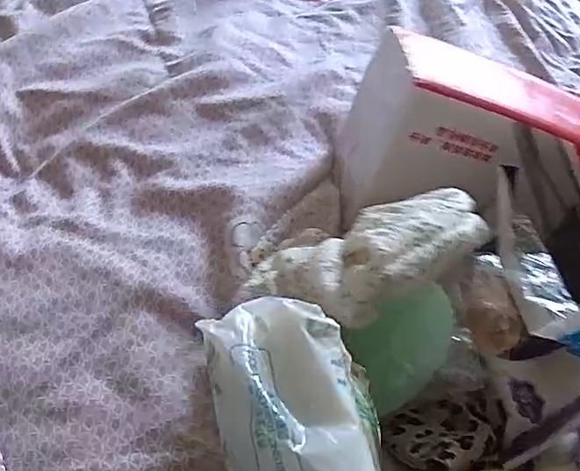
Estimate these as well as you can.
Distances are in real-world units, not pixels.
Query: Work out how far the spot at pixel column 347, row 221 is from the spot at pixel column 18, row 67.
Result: They're about 19.9 centimetres apart.
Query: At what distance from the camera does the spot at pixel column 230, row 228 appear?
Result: Roughly 22.6 centimetres from the viewpoint.
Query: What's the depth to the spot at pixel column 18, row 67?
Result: The depth is 26.3 centimetres.
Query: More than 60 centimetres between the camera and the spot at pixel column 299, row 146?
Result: No.
